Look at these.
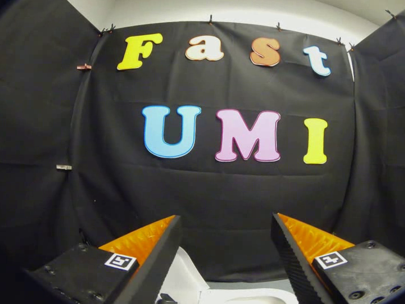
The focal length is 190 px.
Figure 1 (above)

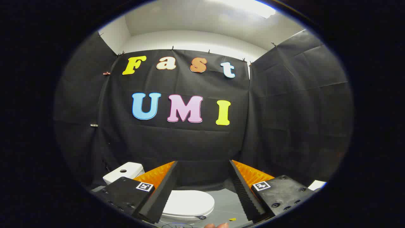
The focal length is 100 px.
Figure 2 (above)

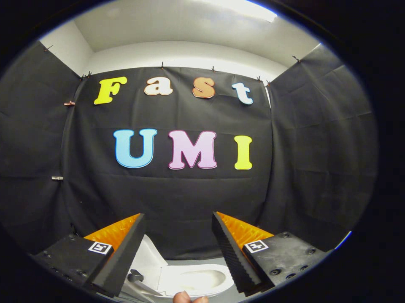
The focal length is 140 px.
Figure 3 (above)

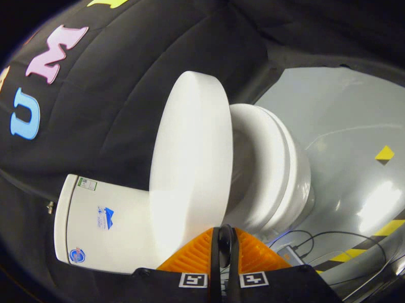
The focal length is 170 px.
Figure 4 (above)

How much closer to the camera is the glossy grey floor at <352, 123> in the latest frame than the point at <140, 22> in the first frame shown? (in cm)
63.6 centimeters
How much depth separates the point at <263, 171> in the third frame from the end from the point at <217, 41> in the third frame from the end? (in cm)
45.0 centimeters
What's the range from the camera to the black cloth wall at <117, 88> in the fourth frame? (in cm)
65.2 centimeters
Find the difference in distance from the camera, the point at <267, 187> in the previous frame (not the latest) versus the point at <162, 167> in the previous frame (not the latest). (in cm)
23.6 centimeters
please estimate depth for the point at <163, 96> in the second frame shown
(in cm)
101.3 centimeters
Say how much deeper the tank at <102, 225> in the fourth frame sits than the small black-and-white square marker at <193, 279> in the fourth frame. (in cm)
30.2 centimeters
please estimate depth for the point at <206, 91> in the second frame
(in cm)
115.9 centimeters
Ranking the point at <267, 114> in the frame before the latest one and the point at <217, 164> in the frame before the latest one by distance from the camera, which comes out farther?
The point at <267, 114> in the frame before the latest one
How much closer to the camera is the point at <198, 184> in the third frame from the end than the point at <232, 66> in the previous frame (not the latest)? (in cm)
28.6 centimeters
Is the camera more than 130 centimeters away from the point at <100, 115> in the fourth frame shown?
No
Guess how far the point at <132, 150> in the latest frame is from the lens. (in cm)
88.8 centimeters
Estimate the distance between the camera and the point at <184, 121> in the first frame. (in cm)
101.2 centimeters
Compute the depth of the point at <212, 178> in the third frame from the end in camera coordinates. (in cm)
110.8 centimeters
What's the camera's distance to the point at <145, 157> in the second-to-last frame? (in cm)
92.1 centimeters
